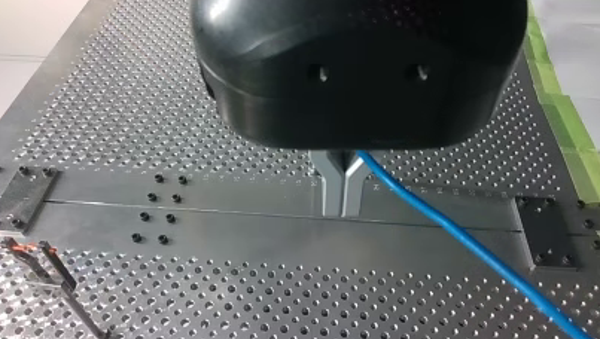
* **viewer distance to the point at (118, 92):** 69.6 centimetres
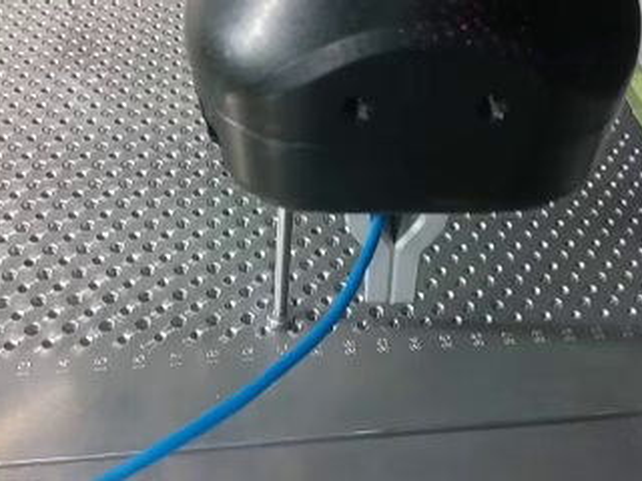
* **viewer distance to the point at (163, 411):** 32.4 centimetres
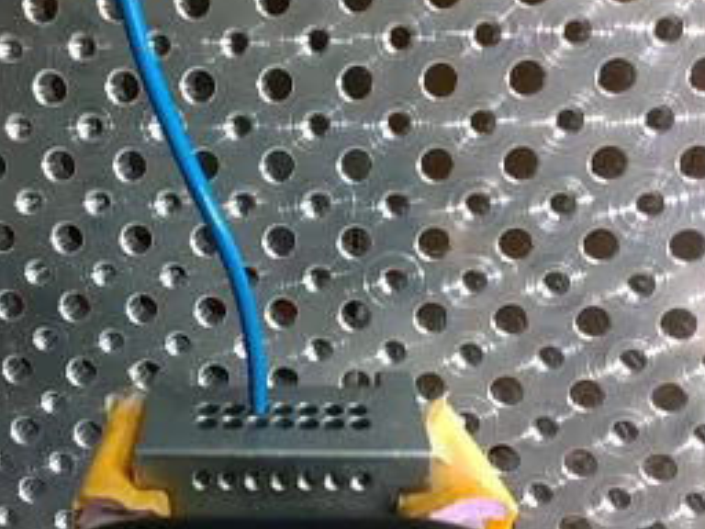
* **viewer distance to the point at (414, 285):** 22.1 centimetres
